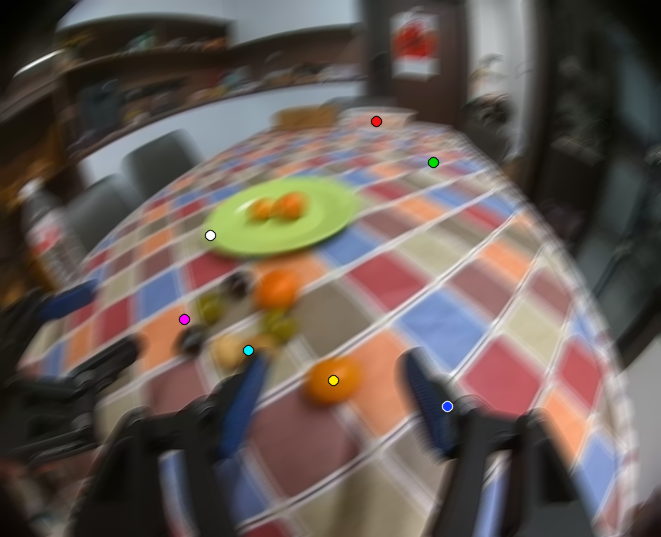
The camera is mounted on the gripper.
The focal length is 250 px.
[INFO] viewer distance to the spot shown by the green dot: 53.2 cm
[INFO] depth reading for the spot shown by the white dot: 30.3 cm
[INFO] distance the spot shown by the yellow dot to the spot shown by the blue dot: 9.1 cm
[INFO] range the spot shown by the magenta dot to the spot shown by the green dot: 59.9 cm
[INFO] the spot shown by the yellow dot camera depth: 15.4 cm
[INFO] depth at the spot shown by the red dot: 72.8 cm
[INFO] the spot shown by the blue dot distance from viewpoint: 7.5 cm
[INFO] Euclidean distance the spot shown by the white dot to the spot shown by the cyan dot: 19.8 cm
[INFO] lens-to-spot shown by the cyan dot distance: 17.5 cm
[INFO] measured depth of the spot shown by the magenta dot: 22.6 cm
